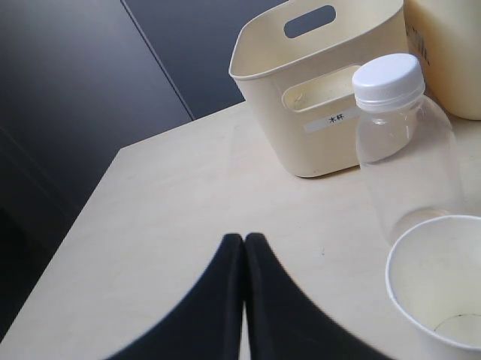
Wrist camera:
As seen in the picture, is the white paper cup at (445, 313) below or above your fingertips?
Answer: below
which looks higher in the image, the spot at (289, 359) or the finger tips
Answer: the finger tips
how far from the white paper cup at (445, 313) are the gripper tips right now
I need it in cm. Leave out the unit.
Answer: 19.0
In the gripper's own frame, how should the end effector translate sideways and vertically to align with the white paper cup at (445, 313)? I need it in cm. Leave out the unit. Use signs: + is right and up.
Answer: 13.1, -10.3
